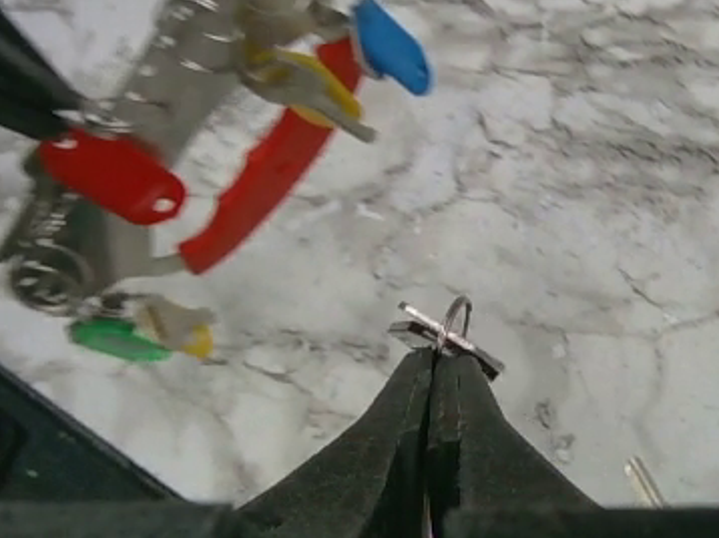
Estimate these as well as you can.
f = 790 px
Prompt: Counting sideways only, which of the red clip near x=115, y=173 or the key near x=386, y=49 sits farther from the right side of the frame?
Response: the red clip

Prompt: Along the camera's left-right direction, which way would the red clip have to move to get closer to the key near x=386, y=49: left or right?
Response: right

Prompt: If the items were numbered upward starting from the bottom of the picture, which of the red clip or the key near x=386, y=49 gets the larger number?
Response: the key

